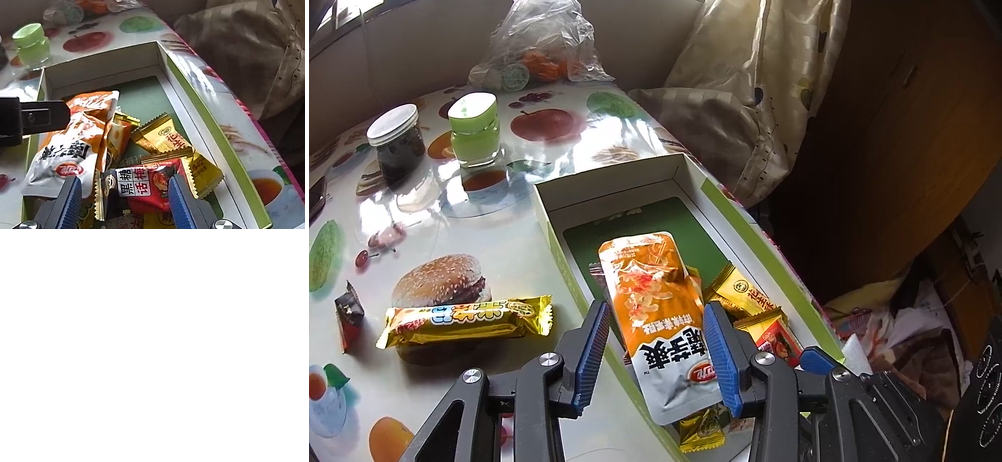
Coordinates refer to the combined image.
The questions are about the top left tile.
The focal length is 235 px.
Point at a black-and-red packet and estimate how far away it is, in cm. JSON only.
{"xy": [143, 188], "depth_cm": 13.7}
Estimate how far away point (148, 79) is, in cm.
27.8
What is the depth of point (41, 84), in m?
0.253
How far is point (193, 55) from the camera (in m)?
0.312
